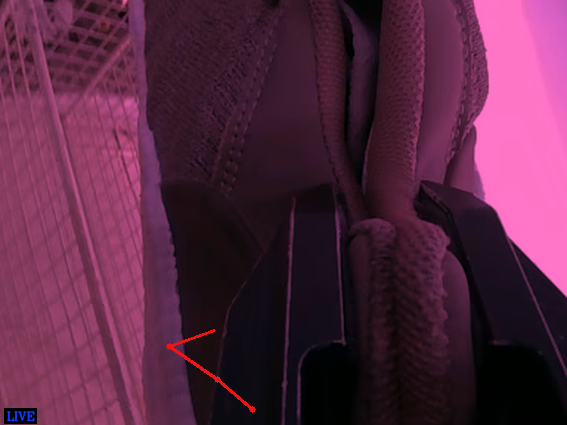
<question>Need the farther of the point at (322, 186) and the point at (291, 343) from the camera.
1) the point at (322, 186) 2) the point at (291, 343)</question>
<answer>1</answer>
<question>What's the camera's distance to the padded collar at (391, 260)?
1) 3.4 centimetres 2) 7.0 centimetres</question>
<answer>2</answer>
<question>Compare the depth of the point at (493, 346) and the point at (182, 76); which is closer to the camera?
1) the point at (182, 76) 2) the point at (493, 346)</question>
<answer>2</answer>
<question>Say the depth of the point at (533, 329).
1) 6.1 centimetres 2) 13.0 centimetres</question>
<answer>1</answer>
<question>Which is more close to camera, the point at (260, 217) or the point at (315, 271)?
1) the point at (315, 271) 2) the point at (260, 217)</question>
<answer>1</answer>
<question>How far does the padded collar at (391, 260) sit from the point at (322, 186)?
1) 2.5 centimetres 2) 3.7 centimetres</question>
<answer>1</answer>
